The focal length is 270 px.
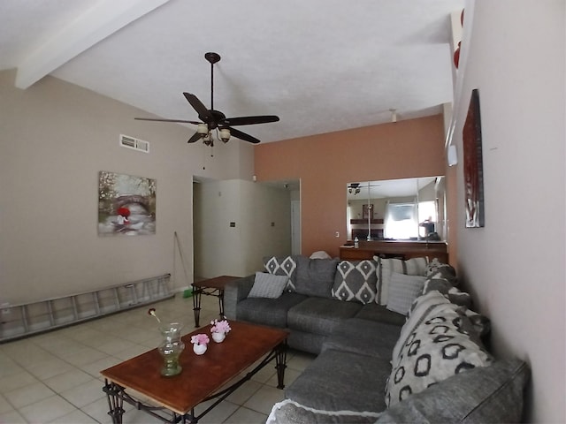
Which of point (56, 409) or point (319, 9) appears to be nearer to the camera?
point (56, 409)

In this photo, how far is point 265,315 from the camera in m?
2.80

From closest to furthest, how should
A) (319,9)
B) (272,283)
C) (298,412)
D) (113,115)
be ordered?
(298,412)
(319,9)
(272,283)
(113,115)

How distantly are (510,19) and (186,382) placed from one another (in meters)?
2.07

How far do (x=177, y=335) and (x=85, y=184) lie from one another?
318 cm

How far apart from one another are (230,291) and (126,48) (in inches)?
112

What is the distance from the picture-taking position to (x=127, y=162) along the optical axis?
431cm

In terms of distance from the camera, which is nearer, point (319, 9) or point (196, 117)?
point (319, 9)

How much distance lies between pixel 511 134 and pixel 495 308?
734 millimetres

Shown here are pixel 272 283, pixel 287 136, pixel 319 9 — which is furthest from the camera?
pixel 287 136

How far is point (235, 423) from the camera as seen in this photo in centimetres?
177

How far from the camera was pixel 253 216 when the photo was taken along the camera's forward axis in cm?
625

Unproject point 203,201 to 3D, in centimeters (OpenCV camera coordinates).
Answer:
(-184, -24, 636)

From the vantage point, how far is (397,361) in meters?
1.30

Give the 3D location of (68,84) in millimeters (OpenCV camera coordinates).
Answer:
(-2866, -1708, 3654)

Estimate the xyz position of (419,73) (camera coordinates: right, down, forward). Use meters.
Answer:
(1.70, -1.73, 3.41)

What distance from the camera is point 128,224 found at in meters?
4.29

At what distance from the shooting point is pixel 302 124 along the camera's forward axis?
16.9 feet

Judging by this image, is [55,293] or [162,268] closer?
[55,293]

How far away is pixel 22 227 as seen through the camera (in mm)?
3223

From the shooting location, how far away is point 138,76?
3.46 metres

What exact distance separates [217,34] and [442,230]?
4.31 meters

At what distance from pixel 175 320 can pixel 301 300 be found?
1858mm
